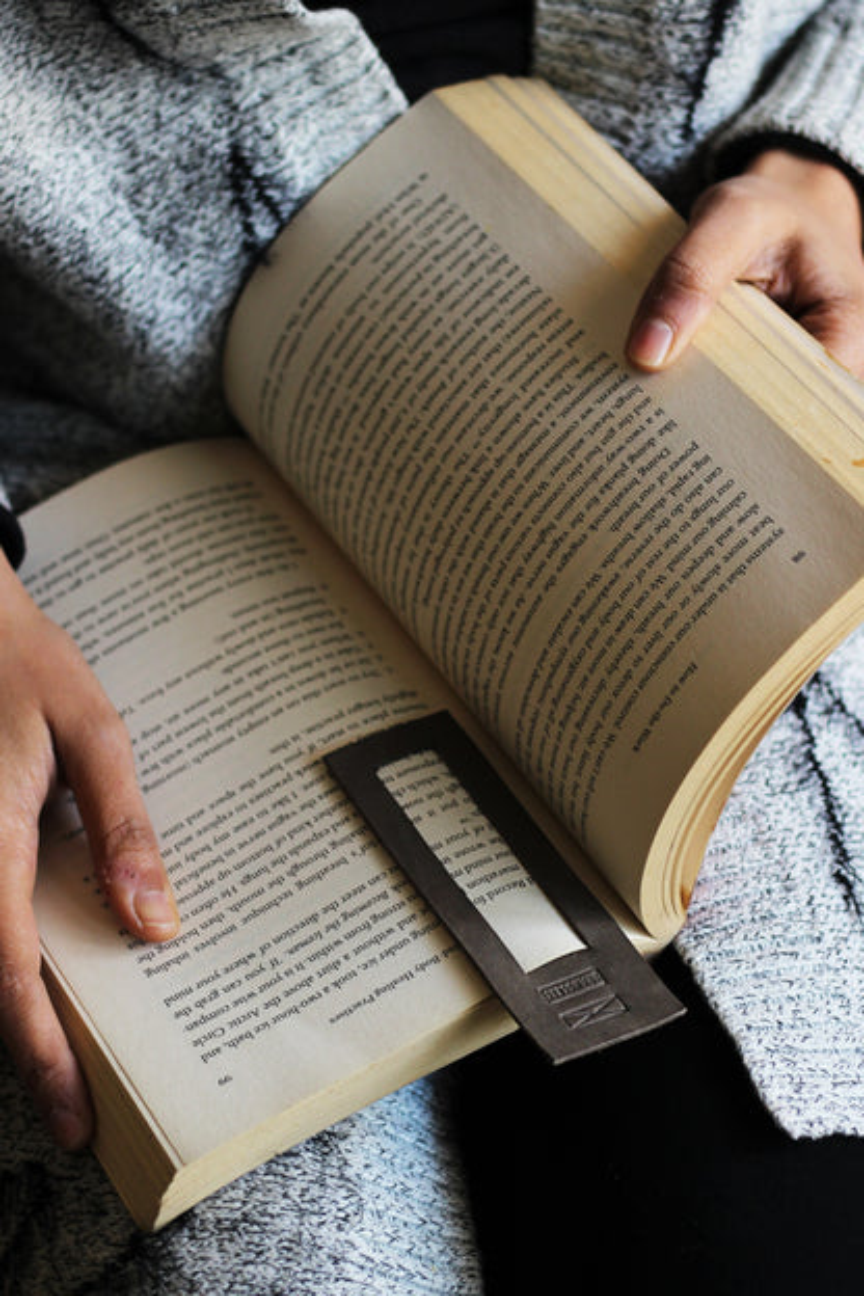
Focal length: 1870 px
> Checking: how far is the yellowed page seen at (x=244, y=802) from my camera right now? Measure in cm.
52.2
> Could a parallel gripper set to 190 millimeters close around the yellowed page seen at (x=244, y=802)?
yes
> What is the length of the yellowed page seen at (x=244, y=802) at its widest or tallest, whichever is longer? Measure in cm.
18.5
